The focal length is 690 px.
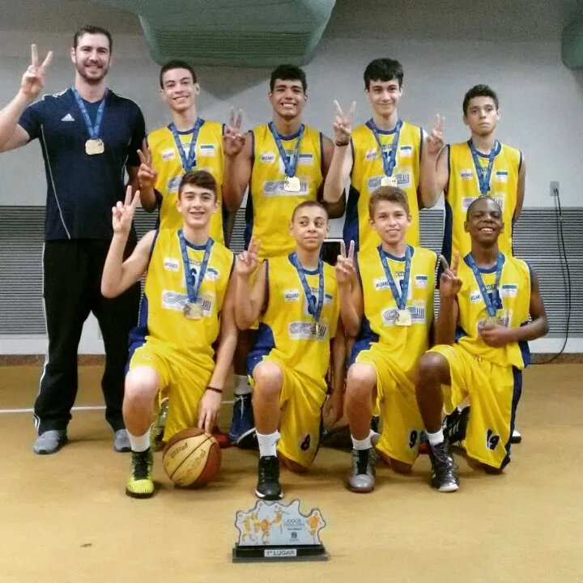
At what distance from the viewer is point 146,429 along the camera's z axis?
2963 millimetres

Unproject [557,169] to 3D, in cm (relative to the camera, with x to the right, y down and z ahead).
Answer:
(246, -113, 641)

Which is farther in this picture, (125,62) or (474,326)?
(125,62)

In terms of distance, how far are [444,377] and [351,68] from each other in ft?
12.6

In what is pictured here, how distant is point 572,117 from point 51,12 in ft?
15.5

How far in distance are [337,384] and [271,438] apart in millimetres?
484

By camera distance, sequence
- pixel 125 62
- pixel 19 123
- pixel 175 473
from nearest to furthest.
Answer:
pixel 175 473 → pixel 19 123 → pixel 125 62

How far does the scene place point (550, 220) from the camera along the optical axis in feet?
21.0

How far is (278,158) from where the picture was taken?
3850 mm

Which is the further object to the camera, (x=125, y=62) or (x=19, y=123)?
(x=125, y=62)

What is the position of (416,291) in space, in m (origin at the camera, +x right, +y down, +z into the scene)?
(0.60, 0.00, 3.33)

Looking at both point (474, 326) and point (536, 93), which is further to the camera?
point (536, 93)

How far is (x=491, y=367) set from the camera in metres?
3.28

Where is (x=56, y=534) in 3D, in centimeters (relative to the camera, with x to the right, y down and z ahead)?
(-87, 90, 256)

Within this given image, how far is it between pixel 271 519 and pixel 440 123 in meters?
2.32

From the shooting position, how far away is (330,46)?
614 cm

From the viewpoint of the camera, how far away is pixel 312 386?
3215 mm

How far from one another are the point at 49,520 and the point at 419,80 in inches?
194

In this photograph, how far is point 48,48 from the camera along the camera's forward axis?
5930 millimetres

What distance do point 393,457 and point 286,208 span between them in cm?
144

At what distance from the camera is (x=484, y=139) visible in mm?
4102

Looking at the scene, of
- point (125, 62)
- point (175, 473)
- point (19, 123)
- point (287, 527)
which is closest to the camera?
point (287, 527)

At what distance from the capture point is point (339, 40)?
616 centimetres
